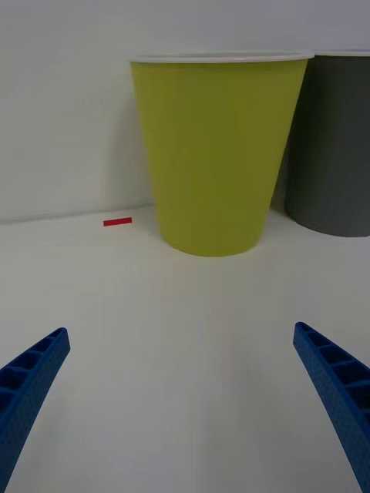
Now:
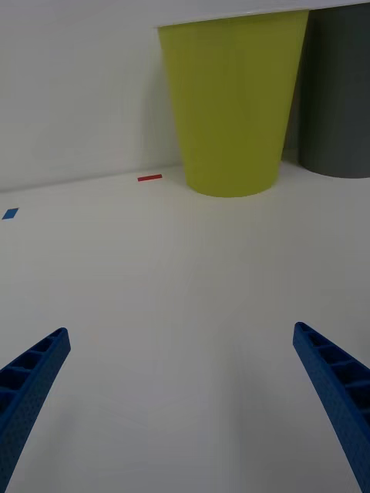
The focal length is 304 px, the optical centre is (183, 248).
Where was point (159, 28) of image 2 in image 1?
[133, 63]
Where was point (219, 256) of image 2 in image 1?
[197, 354]
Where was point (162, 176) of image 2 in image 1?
[132, 220]
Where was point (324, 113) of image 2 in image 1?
[319, 167]
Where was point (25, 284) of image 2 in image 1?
out of view
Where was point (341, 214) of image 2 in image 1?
[338, 292]
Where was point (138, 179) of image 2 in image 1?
[104, 223]
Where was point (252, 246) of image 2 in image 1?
[237, 338]
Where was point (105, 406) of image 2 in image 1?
out of view
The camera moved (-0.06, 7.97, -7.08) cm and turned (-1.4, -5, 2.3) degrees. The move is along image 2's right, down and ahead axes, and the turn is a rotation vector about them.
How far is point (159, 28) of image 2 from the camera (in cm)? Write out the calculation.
In image 1: (133, 63)
Lens distortion: small
With the camera's turn undone = (133, 63) rotated by (1.4, 5, -2.3) degrees = (152, 57)
Parallax in y = 57 − 28 = 29 px
Pixels from centre = 57 − 248 = -191 px
Depth = (focal length × move down − pixels from centre × move ahead) ÷ parallax = (304 × 7.97 − (-191) × (-7.08)) ÷ 29 = (2422.88 − 1352.28) ÷ 29 = 1070.6 ÷ 29 = 36.9 cm
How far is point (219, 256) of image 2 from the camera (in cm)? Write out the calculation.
In image 1: (197, 354)
Lens distortion: small
With the camera's turn undone = (197, 354) rotated by (1.4, 5, -2.3) degrees = (228, 345)
Parallax in y = 345 − 256 = 89 px
Pixels from centre = 345 − 248 = 97 px
Depth = (focal length × move down − pixels from centre × move ahead) ÷ parallax = (304 × 7.97 − 97 × (-7.08)) ÷ 89 = (2422.88 − (-686.76)) ÷ 89 = 3109.64 ÷ 89 = 34.9 cm
